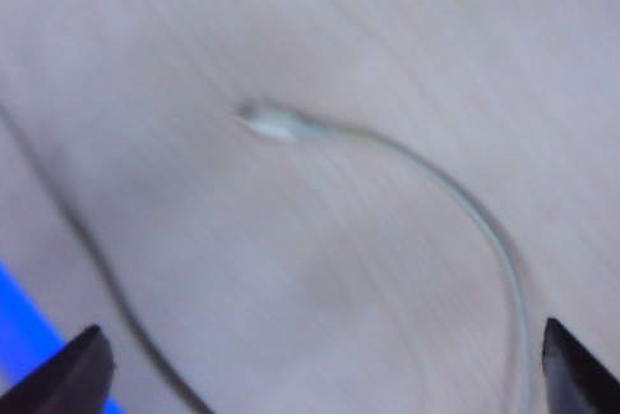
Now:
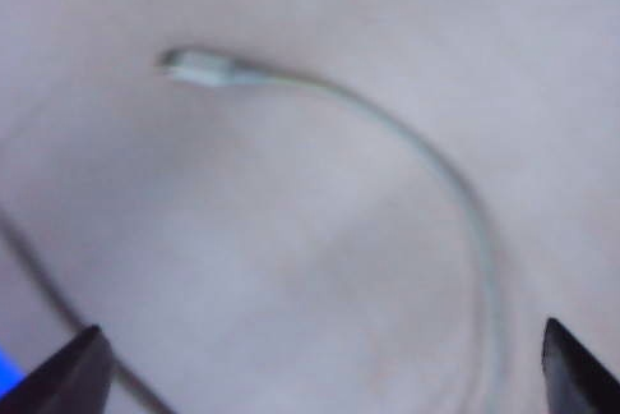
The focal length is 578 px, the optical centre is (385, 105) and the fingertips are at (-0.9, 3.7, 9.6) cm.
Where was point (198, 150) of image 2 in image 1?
[264, 188]
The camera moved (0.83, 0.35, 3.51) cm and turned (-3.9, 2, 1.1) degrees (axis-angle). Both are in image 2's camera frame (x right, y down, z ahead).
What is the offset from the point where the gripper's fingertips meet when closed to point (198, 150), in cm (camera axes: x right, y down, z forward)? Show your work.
In image 1: (264, 188)
Lens distortion: small
Corrected for the turn = (264, 188) rotated by (3.9, -2, -1.1) degrees = (245, 151)
Shift in x = 245 - 198 = 47 px
Pixels from centre = 245 - 385 = -140 px
Depth = (focal length * move right - pixels from centre * move ahead) / shift = (578 * 0.83 - (-140) * 3.51) / 47 = (479.74 - (-491.4)) / 47 = 971.14 / 47 = 20.7 cm
Right of the camera = (x - centre x) * depth / focal length = (198 - 385) * 20.7 / 578 = -6.7 cm
Down from the camera = (y - centre y) * depth / focal length = (150 - 105) * 20.7 / 578 = 1.6 cm
Offset = (right, down, depth) - fingertips = (-6.7, 1.6, 20.7) - (-0.9, 3.7, 9.6) = (-5.8, -2.1, 11.1) cm
Would the fingertips close on that exact spot? no
